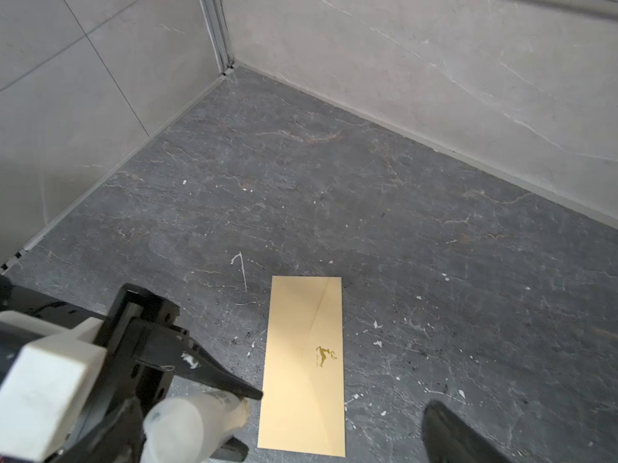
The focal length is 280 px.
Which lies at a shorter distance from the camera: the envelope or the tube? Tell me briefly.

Checking the envelope against the tube, the one with less depth is the tube.

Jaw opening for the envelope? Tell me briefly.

For the envelope, the width is 11.0 centimetres.

